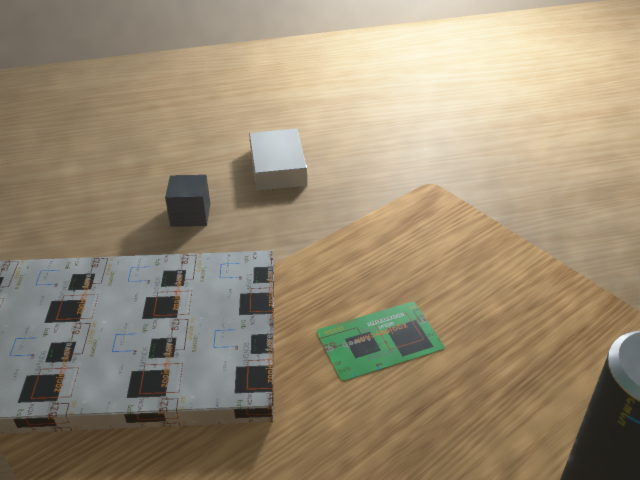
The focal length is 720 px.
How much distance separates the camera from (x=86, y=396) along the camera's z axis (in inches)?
19.53

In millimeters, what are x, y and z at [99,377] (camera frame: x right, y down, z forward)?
(-156, 97, 508)

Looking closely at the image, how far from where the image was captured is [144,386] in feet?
1.647

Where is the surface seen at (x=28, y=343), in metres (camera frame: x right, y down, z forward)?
(-0.216, 0.077, 0.533)

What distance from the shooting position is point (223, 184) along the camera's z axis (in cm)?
71.3

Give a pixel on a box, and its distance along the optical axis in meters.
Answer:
(277, 159), 0.706 meters

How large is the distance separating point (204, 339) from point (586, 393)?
28.0 centimetres

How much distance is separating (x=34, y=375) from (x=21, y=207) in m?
0.233

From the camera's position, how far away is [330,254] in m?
0.631

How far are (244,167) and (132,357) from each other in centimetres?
27.2

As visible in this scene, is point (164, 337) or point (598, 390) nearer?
point (598, 390)

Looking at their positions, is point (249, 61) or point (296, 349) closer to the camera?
point (296, 349)

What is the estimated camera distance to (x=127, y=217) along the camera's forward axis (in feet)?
2.212

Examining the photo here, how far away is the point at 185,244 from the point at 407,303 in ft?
0.678

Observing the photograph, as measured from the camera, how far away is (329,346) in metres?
0.550

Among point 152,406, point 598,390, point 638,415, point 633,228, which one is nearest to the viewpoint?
point 638,415

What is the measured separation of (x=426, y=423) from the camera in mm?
497

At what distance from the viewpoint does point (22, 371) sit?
51.3 cm
